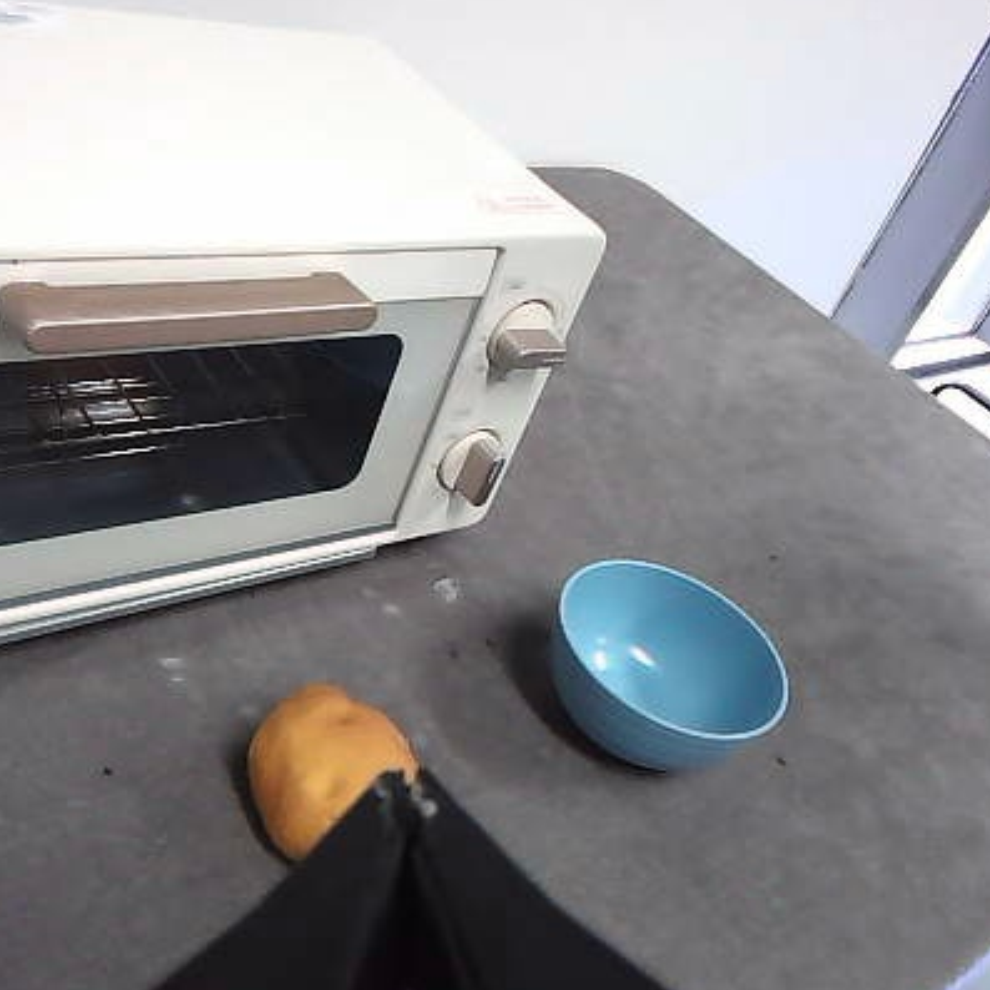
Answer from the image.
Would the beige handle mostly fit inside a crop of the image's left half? yes
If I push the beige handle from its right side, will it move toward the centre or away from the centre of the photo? away from the centre
